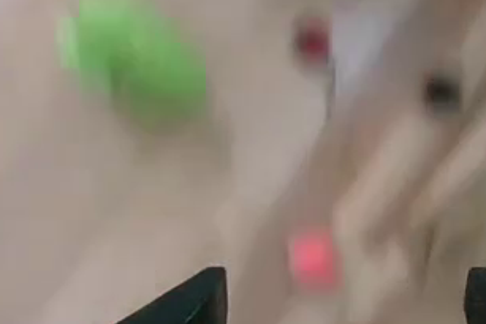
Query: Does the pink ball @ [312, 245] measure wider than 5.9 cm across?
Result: No.
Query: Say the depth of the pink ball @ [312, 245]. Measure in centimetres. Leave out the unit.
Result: 33.1
